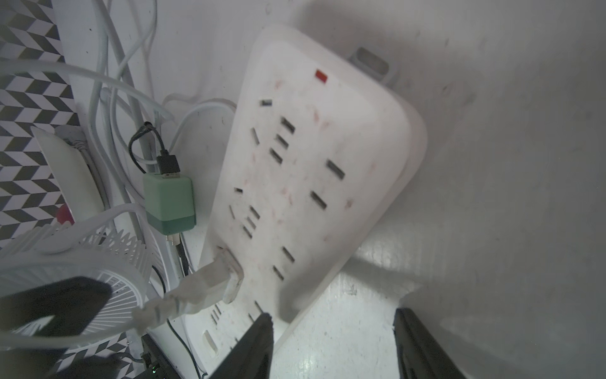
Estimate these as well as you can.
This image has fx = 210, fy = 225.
Query: Which lies at the greater depth: the spot at column 282, row 323 or the green USB charger at column 169, row 202?
Result: green USB charger at column 169, row 202
Query: Give me the depth of the spot at column 417, row 265. Report lengths in inches. Leave out the unit.
Result: 3.4
Query: depth check: the spot at column 336, row 207 beyond the spot at column 220, row 214? (yes/no)
Result: no
Query: Give me the range from the camera to the spot at column 351, row 112. Report lengths in inches. Leave out the unit.
Result: 2.5
Query: What distance separates the spot at column 417, row 265 from the green USB charger at column 169, row 202 in inches? Leave out the unit.
Result: 6.9
Query: Depth estimate for the spot at column 362, row 183, please. Report lengths in inches. Leave out the unit.
Result: 2.7
Query: distance from camera to the spot at column 345, row 91 in inches? Leave out the unit.
Result: 2.5
Query: How far apart, point to point, are the spot at column 220, row 214 and the spot at column 282, row 323 in inches? Leave out the unit.
Result: 2.5
